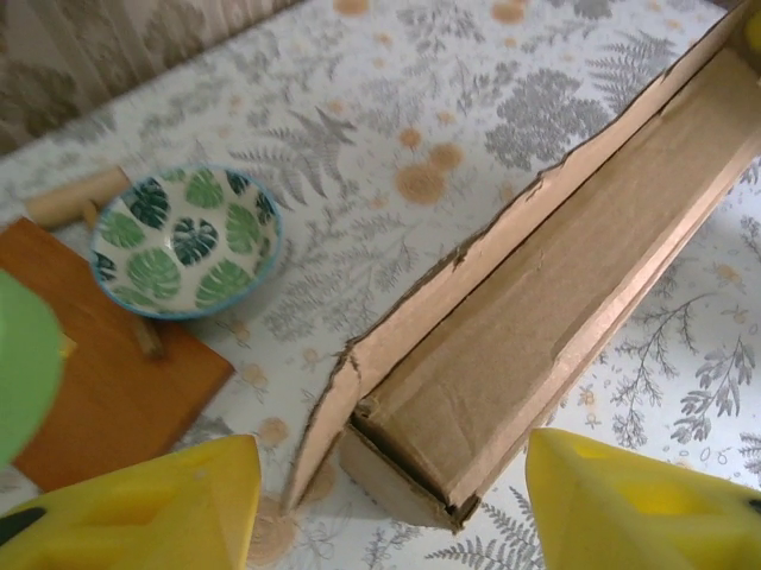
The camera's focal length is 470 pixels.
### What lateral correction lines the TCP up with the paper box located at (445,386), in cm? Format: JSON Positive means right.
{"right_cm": 2}

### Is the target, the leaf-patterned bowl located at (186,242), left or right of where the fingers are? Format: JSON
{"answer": "left"}

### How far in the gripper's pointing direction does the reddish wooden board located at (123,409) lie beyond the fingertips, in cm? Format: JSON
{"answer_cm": 16}

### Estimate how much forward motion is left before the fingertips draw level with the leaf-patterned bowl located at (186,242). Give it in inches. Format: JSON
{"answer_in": 10}

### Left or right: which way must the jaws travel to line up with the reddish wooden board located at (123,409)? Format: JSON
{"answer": "left"}

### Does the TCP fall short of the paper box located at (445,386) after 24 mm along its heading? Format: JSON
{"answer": true}

